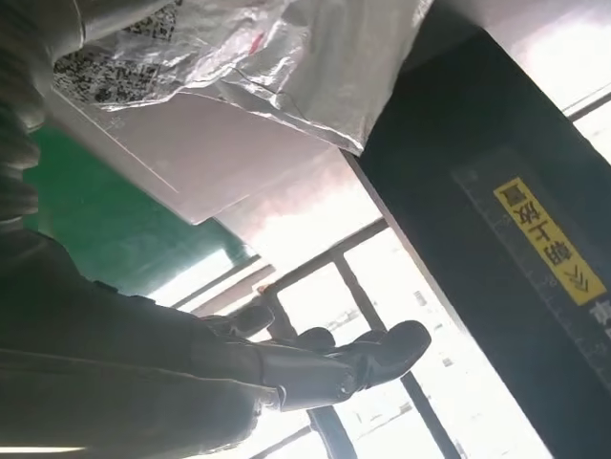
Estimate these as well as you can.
Prompt: Guess how far pixel x=529, y=220 is from the lens. Reply in plain English.
Response: The distance from the camera to pixel x=529, y=220 is 12.2 inches.

Prompt: Would you say pixel x=426, y=378 or pixel x=338, y=196 is farther from the camera? Reply in plain English.
Response: For pixel x=426, y=378 versus pixel x=338, y=196, the deeper object is pixel x=426, y=378.

Prompt: Along the viewing direction, how far away is pixel x=463, y=293? Reply in plain English.
Response: The camera depth at pixel x=463, y=293 is 11.9 inches.

Prompt: Is the camera closer to pixel x=202, y=202 than to pixel x=124, y=239?
Response: Yes

Prompt: How far back from the lens is pixel x=605, y=309? Reply in plain English.
Response: In camera coordinates, pixel x=605, y=309 has a depth of 11.2 inches.

Prompt: Distance from pixel x=426, y=378 to pixel x=124, y=239? Reply in plain English.
Response: The distance separating pixel x=124, y=239 and pixel x=426, y=378 is roughly 83.4 inches.

